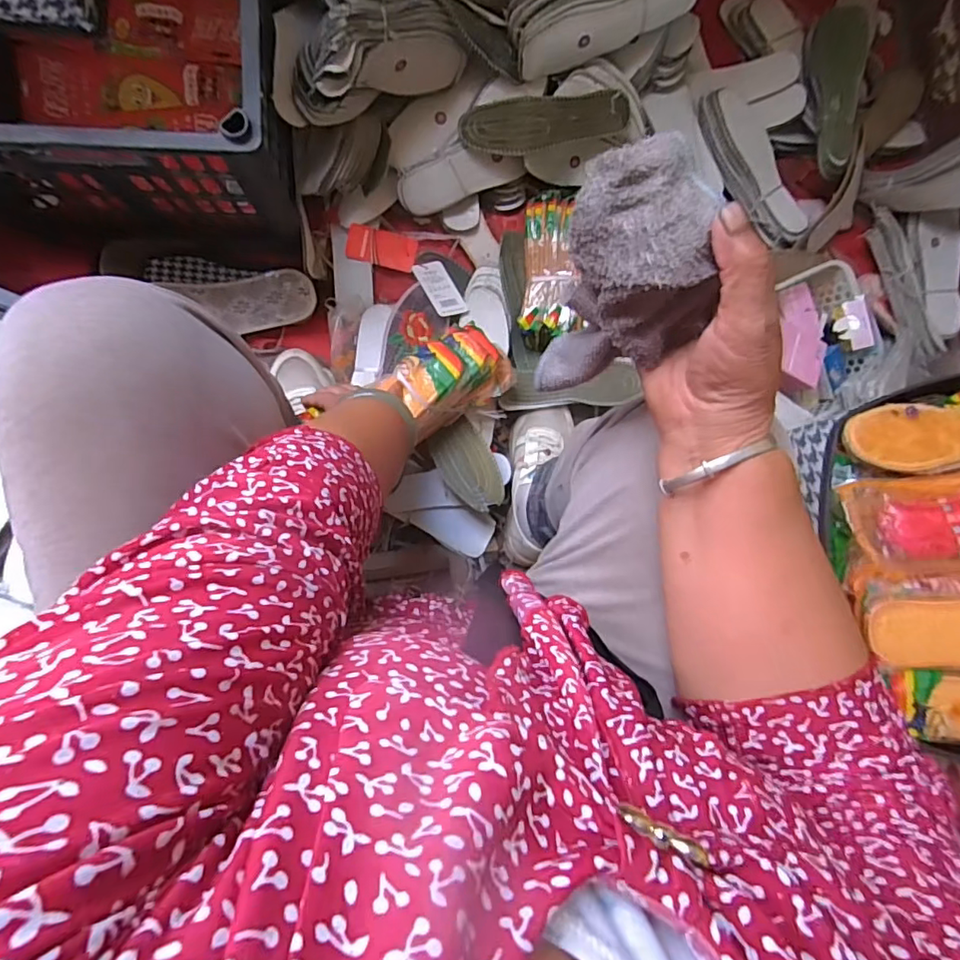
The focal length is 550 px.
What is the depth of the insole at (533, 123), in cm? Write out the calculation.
Endpoints: (459, 133), (629, 115)
Real span ≈ 22.4 cm
Span in pixels = √((629 - 459)² + (133 - 115)²) = 171 px
Depth = focal length · real span / span in pixels = 550 · 22.4 / 171 = 72.0 cm
